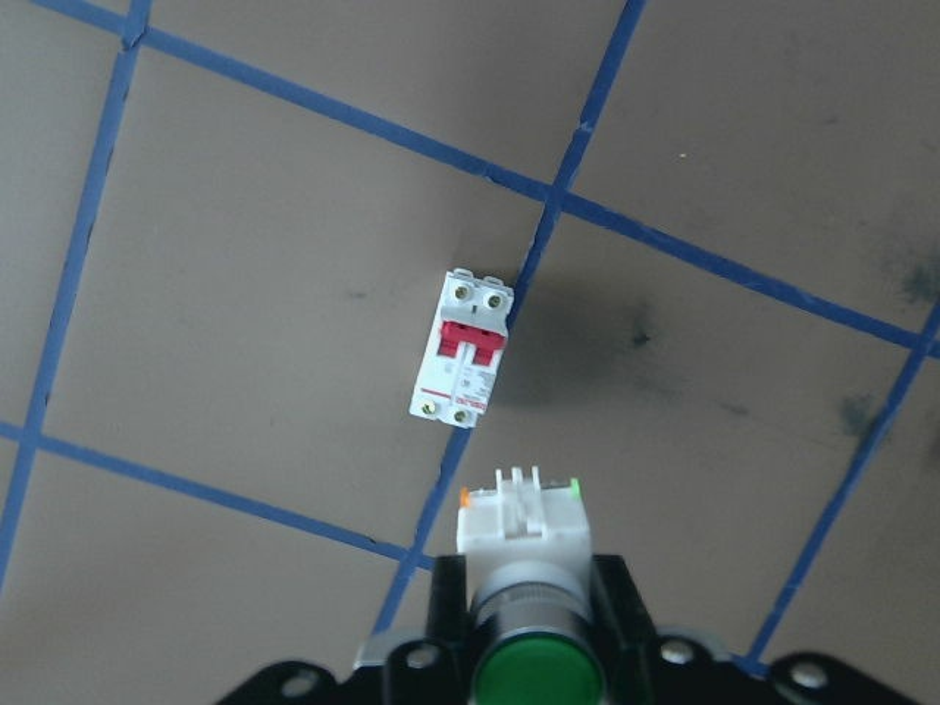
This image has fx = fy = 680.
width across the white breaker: 3.9 centimetres.
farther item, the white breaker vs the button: The white breaker.
